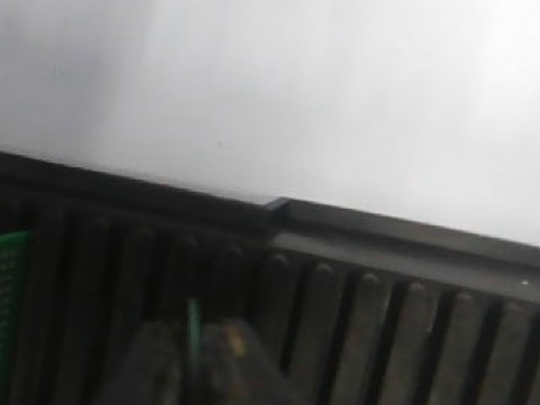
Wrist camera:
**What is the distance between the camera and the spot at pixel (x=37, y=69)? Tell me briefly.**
Roughly 169 mm.

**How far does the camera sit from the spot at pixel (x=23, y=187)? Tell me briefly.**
About 154 mm.

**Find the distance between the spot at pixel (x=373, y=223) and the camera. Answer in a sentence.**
It's roughly 181 mm from the lens.

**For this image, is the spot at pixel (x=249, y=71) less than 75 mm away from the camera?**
No.

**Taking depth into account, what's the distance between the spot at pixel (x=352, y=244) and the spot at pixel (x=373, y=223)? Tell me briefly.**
About 12 mm.

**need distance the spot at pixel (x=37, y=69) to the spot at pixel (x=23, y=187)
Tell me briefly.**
Close to 31 mm.

